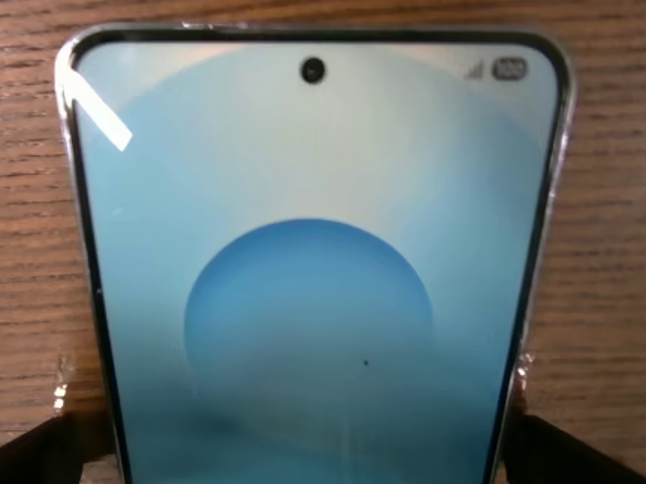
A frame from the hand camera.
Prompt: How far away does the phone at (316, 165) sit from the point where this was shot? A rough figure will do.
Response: 7cm.

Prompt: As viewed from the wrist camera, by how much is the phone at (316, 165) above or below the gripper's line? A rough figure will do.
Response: Up 5cm.

